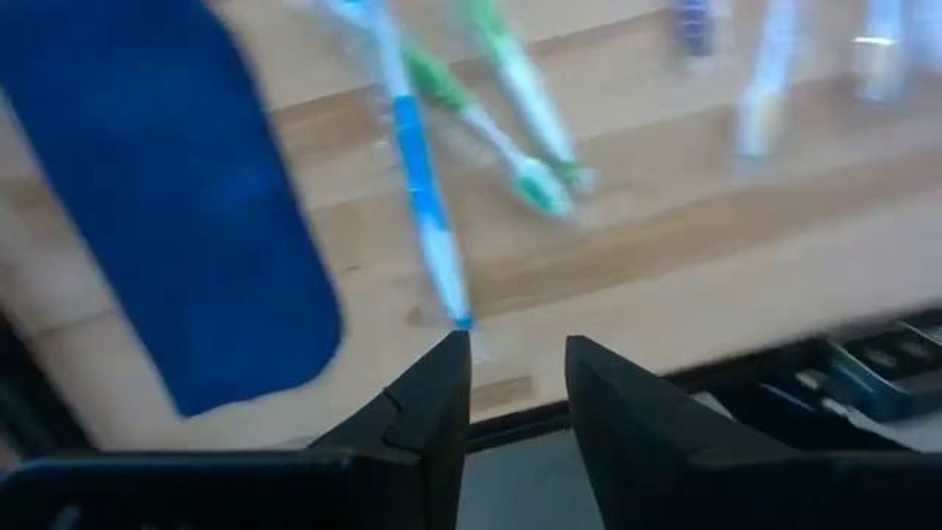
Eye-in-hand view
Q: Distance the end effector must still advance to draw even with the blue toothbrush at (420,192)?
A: 12.4 cm
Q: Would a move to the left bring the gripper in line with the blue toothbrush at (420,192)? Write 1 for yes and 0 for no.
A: 1
